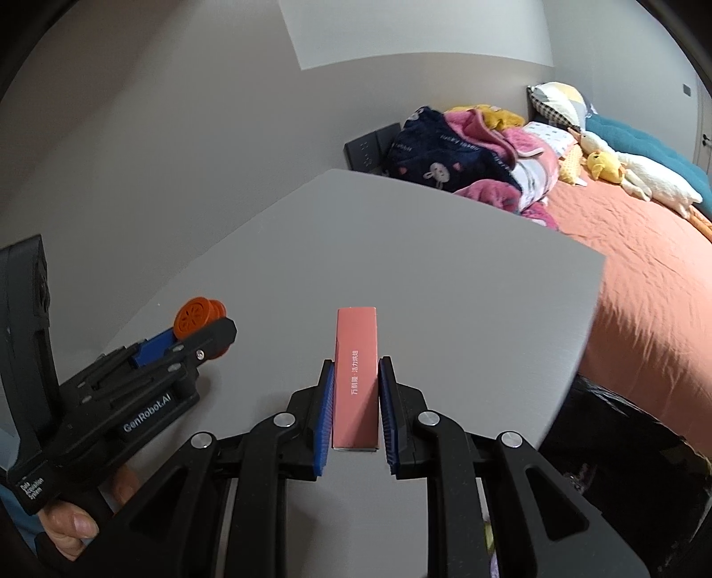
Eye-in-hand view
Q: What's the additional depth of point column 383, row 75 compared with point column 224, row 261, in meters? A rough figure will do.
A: 0.09 meters
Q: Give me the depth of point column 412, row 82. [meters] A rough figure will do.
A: 0.52 meters
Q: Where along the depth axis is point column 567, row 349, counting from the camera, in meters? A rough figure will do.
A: 0.17 meters
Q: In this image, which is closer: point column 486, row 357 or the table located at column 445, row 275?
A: point column 486, row 357
